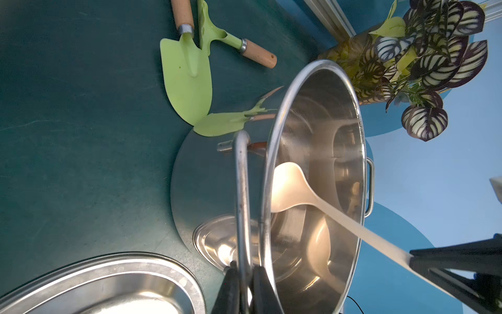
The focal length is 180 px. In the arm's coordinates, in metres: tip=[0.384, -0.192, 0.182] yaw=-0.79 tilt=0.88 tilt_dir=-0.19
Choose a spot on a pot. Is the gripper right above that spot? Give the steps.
Pot: pixel (286, 236)
Spot straight below the gripper: (248, 262)
Error right in the image ≈ 0.191 m
Error up in the image ≈ -0.071 m (as if seen from straight overhead; perspective puts the point's pixel above the landing spot)
Image right, in the arm's axes = (cos(yaw), sin(yaw)) = (cos(-0.79), sin(-0.79)) = (0.704, -0.710)
Image up, in the arm's axes = (-sin(yaw), cos(yaw)) = (0.710, 0.704)
Move = error right × image right + error up × image up = 0.191 × (0.704, -0.710) + (-0.071) × (0.710, 0.704) = (0.084, -0.186) m
Goal = tip + move = (0.384, -0.192) + (0.084, -0.186) = (0.468, -0.378) m
Length of the move = √(0.084² + (-0.186)²) = 0.204 m
Lined up (within 0.02 m)? 0.204 ≥ 0.02, so no
